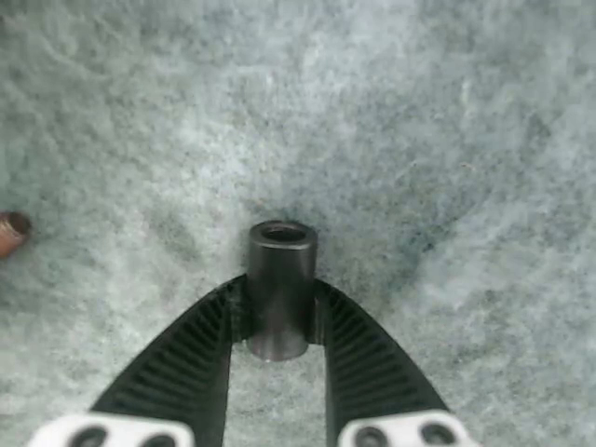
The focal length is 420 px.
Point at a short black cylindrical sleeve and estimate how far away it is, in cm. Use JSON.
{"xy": [281, 257], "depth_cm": 10.2}
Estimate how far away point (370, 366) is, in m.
0.09
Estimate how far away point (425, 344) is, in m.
0.13
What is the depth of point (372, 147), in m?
0.11
